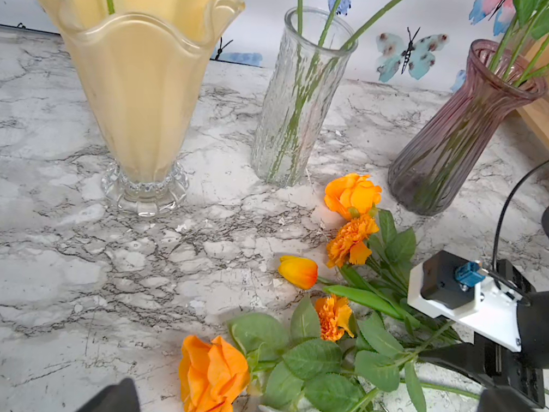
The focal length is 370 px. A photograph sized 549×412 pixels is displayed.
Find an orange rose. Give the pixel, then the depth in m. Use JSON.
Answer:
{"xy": [212, 386], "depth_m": 0.299}

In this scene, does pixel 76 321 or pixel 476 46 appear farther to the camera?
pixel 476 46

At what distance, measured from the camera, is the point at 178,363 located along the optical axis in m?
0.344

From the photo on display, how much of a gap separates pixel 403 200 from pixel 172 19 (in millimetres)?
350

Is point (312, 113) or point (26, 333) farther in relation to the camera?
point (312, 113)

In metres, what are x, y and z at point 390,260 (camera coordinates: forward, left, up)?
(0.431, -0.141, -0.061)

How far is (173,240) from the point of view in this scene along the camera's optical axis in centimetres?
40.7

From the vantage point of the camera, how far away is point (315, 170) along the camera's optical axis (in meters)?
0.519

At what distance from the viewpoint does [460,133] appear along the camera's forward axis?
415mm

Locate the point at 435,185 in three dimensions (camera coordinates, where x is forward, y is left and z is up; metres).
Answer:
(0.465, -0.213, 0.025)

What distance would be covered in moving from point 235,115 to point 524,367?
44.0 cm

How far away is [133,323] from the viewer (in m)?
0.353

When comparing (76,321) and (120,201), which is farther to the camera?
(120,201)

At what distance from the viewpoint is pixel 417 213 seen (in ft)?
1.685

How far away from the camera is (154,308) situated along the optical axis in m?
0.365

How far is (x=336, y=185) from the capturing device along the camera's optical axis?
0.462 m

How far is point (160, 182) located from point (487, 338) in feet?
1.100

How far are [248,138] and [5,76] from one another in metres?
0.304
